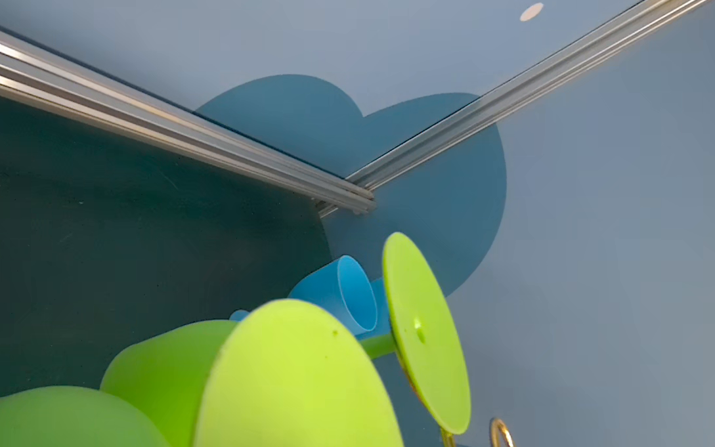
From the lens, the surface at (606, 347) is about 745 millimeters away.
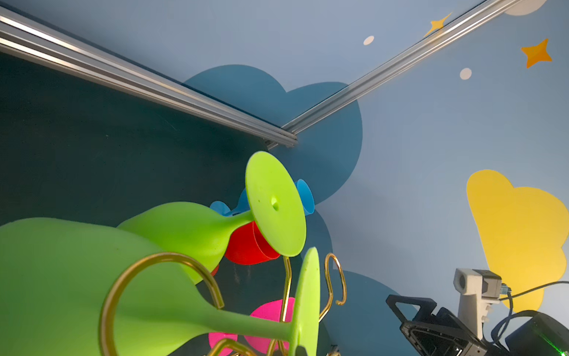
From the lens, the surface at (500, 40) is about 646 millimeters away.
